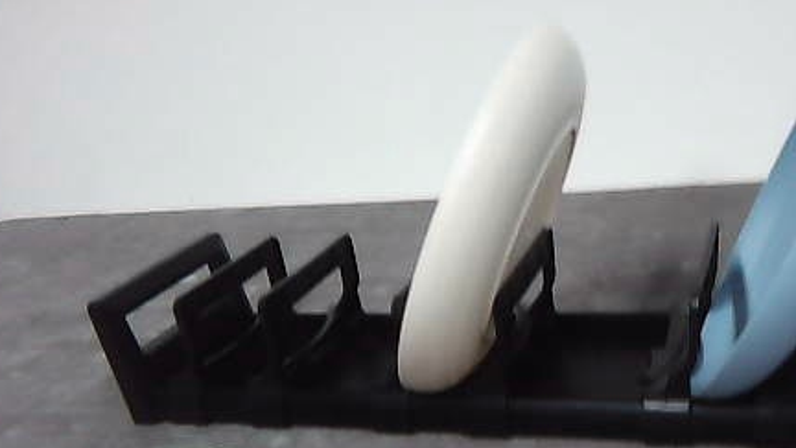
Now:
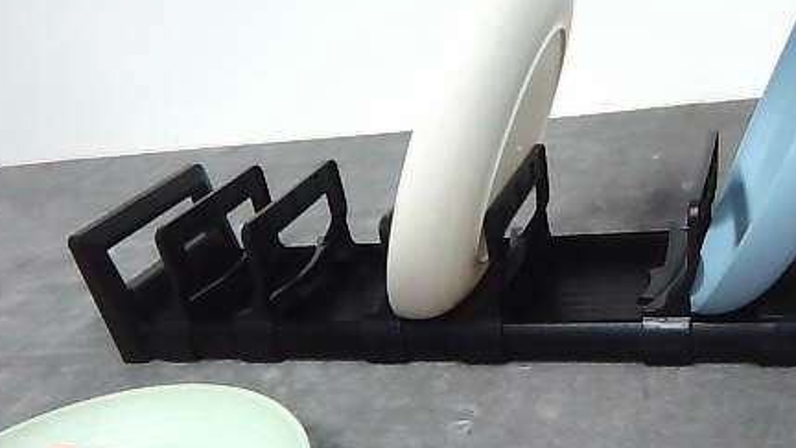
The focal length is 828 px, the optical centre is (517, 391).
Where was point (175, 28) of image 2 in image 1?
[198, 96]
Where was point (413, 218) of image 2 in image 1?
[427, 299]
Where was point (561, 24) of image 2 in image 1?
[572, 125]
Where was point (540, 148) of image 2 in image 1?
[548, 232]
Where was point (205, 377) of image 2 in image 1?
[214, 441]
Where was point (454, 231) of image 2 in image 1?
[465, 311]
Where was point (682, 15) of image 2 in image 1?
[685, 101]
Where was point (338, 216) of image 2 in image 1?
[350, 288]
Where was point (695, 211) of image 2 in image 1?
[696, 302]
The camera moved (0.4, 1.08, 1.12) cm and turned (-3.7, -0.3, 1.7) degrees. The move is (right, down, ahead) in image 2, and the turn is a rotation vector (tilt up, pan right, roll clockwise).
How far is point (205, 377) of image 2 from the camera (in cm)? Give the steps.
In image 1: (214, 441)
Lens distortion: small
With the camera's turn undone = (214, 441) rotated by (3.7, 0.3, -1.7) degrees = (220, 396)
Shift in y = 396 - 377 = 19 px
Pixels from centre = 396 - 391 = 5 px
Depth = (focal length · move down - pixels from centre · move ahead) / shift = (828 · 1.08 - 5 · 1.12) / 19 = (894.24 - 5.6) / 19 = 888.64 / 19 = 46.8 cm
